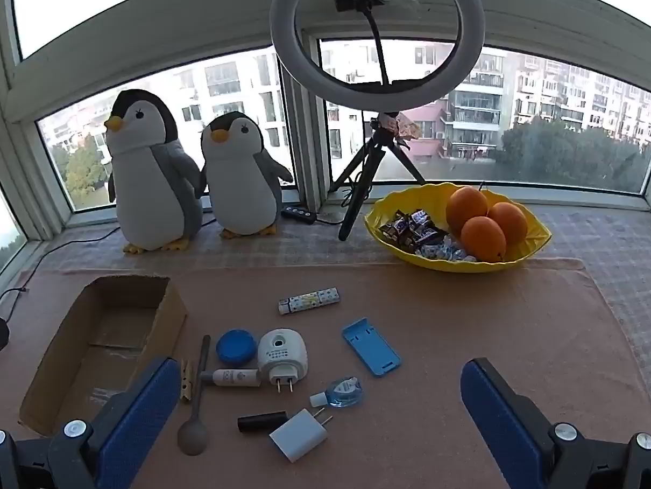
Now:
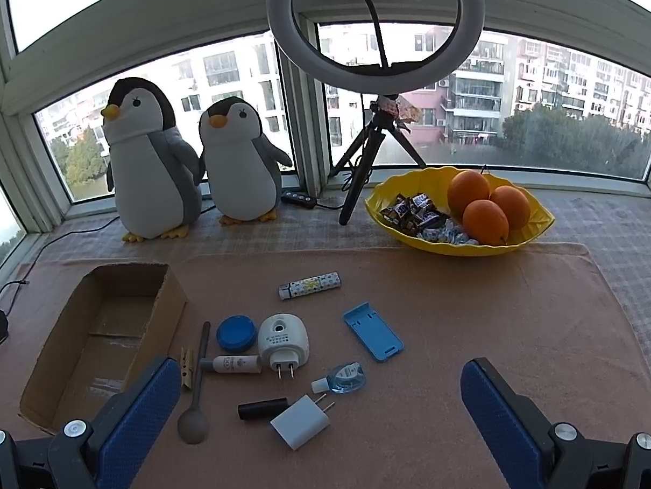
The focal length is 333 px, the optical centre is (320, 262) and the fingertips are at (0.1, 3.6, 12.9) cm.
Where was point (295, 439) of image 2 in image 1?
[293, 451]
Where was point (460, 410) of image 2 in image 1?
[457, 420]
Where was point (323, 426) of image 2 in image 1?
[321, 439]
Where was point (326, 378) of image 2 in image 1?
[324, 393]
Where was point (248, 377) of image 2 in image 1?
[247, 390]
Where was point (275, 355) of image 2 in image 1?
[274, 370]
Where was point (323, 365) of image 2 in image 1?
[321, 379]
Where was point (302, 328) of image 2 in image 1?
[301, 343]
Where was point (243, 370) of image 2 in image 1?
[242, 384]
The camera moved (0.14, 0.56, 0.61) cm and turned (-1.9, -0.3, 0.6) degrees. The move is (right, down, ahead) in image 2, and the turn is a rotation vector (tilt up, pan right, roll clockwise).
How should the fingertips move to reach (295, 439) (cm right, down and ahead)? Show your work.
Same point in image 1: (293, 451)
Lens distortion: too large to triangulate
Estimated depth ≈ 27.7 cm
Right of the camera ≈ -2.3 cm
Down from the camera ≈ 16.4 cm
Offset = (right, down, depth) − fingertips = (-2.3, 16.4, 27.7) − (0.1, 3.6, 12.9) = (-2.4, 12.8, 14.8) cm
Between the fingers? no
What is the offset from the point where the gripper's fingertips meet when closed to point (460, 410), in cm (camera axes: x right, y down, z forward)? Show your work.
Same point in image 1: (457, 420)
Lens distortion: too large to triangulate
Estimated depth ≈ 29.5 cm
Right of the camera ≈ 14.3 cm
Down from the camera ≈ 15.1 cm
Offset = (right, down, depth) − fingertips = (14.3, 15.1, 29.5) − (0.1, 3.6, 12.9) = (14.2, 11.5, 16.6) cm
Between the fingers? no
